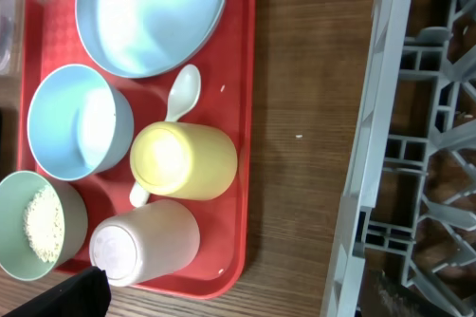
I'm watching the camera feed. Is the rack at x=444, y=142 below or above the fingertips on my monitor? above
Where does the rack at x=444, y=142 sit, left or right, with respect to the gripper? right
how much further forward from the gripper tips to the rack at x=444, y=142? roughly 13.8 centimeters
